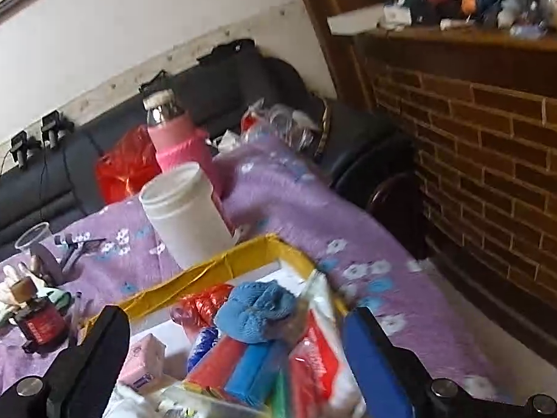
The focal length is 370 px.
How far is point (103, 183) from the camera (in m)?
1.334
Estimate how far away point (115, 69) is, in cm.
161.6
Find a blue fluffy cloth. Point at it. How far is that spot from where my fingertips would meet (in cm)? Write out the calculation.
Where the fingertips would meet: at (237, 314), depth: about 12.9 cm
Blue fluffy cloth: at (255, 306), depth: about 26.5 cm
Ahead = object depth - fingertip depth = 26.5 - 12.9 = 13.6 cm
Right of the fingertips: about 1.5 cm
Down from the fingertips: about 3.2 cm
Total distance = sqrt(ahead^2 + right^2 + down^2) = sqrt(13.6^2 + 1.5^2 + 3.2^2) = 14.1 cm
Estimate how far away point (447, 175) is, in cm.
94.6
